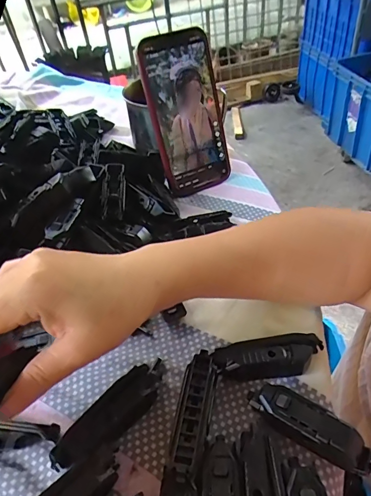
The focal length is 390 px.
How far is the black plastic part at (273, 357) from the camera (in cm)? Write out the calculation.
Edges: (214, 363), (323, 348)
True size parallel to the image plane ≈ 7.9 cm
Apparent size = sqrt((323 - 214)^2 + (363 - 348)^2) = 110 px
Distance = focal length * true size / apparent size = 390 * 7.9 / 110 = 28.0 cm
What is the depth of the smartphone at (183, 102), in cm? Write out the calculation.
Edges: (167, 32), (206, 189)
True size parallel to the image plane ≈ 16.9 cm
Apparent size = sqrt((206 - 167)^2 + (189 - 32)^2) = 162 px
Distance = focal length * true size / apparent size = 390 * 16.9 / 162 = 40.7 cm
